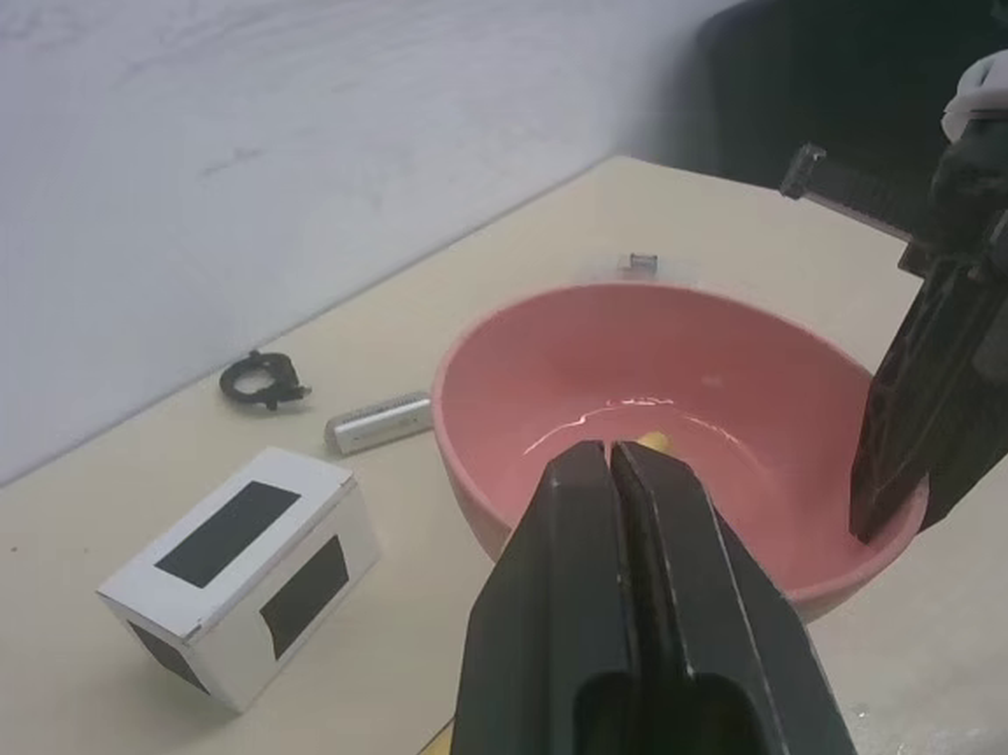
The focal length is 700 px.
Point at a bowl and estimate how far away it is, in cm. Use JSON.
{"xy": [675, 395], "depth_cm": 25.7}
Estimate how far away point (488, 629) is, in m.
0.066
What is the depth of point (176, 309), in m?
0.511
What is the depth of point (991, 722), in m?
0.300
